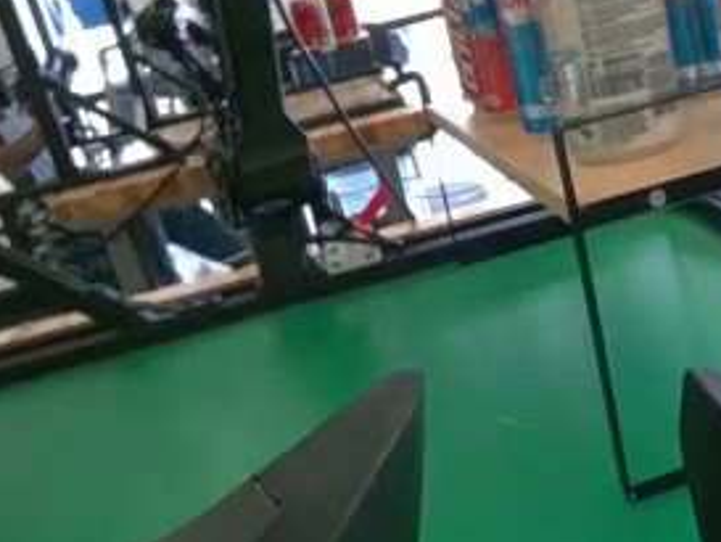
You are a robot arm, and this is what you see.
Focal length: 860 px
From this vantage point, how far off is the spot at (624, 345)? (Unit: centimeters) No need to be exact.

57 cm

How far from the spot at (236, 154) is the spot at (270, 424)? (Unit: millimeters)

236 mm

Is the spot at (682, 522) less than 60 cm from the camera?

Yes

